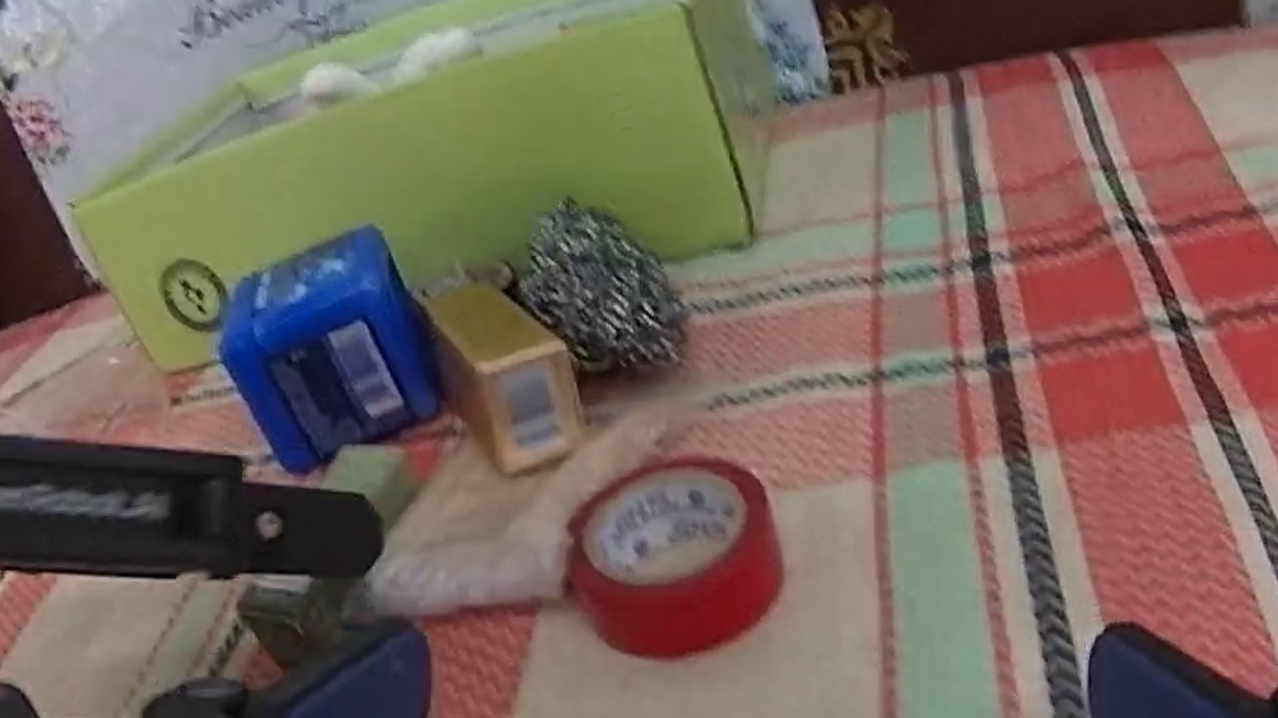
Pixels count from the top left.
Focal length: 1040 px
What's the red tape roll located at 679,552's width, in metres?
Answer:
0.046 m.
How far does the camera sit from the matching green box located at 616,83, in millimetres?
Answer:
326 mm.
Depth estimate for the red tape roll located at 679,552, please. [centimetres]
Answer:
21.9 cm.
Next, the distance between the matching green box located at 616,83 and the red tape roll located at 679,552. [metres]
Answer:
0.173 m.
